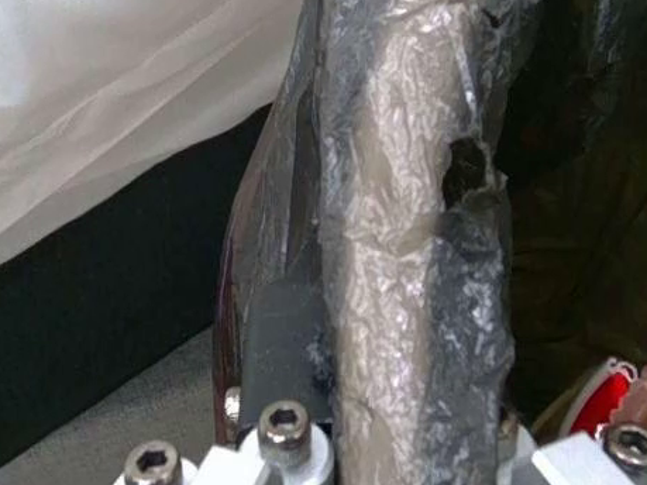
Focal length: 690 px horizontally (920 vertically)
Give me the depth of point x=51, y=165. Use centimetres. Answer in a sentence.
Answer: Point x=51, y=165 lies at roughly 28.3 centimeters from the camera.
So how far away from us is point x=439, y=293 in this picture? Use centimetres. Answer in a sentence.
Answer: Looking through the camera, point x=439, y=293 is about 9.7 centimeters away.
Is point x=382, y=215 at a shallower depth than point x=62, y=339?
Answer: Yes
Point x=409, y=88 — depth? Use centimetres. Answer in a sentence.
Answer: From the viewpoint of this photo, point x=409, y=88 is 10.0 centimeters away.
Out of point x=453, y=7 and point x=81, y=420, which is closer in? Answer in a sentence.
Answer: Comparing point x=453, y=7 and point x=81, y=420, the smaller distance from the camera belongs to point x=453, y=7.
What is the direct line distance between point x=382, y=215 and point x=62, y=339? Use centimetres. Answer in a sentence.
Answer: The real-world distance between point x=382, y=215 and point x=62, y=339 is approximately 37.1 centimeters.
